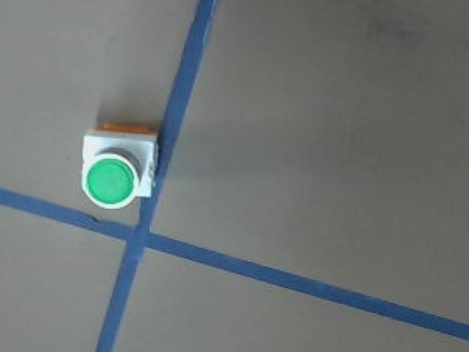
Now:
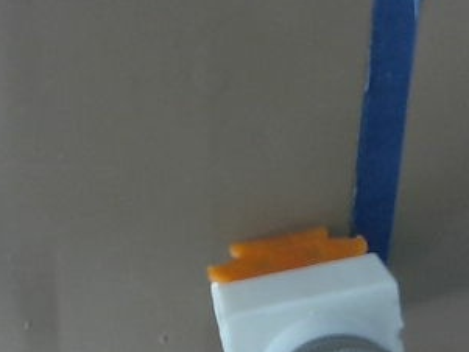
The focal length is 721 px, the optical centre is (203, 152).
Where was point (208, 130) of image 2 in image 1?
[107, 71]
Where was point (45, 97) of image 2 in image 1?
[46, 39]
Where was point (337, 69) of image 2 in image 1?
[166, 61]
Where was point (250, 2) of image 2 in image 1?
[136, 24]
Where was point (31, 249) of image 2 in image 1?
[23, 100]
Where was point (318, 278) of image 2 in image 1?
[128, 136]
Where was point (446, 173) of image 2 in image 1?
[204, 120]
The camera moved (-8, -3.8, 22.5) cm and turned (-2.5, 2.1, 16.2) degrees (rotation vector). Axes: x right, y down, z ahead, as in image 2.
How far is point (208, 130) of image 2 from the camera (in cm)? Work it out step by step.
Match in image 1: (107, 71)
Lens distortion: small
Corrected for the turn = (107, 71) rotated by (2.5, -2.1, -16.2) degrees = (56, 73)
Disparity in x = 56 - 208 = -152 px
Pixels from centre = 56 - 203 = -147 px
Depth = (focal length * move right - pixels from centre * move ahead) / disparity = (721 * (-8) - (-147) * 22.5) / (-152) = (-5768 - (-3307.5)) / (-152) = -2460.5 / (-152) = 16.2 cm
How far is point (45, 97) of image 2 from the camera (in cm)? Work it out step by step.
Match in image 1: (46, 39)
Lens distortion: small
Corrected for the turn = (46, 39) rotated by (2.5, -2.1, -16.2) degrees = (-13, 59)
Disparity in x = -13 - 45 = -58 px
Pixels from centre = -13 - 203 = -216 px
Depth = (focal length * move right - pixels from centre * move ahead) / disparity = (721 * (-8) - (-216) * 22.5) / (-58) = (-5768 - (-4860)) / (-58) = -908 / (-58) = 15.7 cm
